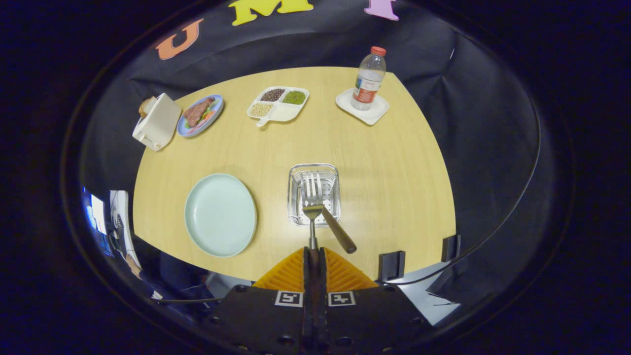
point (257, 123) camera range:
36 cm
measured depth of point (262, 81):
46 cm
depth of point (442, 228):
28 cm
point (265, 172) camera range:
34 cm
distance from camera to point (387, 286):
7 cm
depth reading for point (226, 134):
38 cm
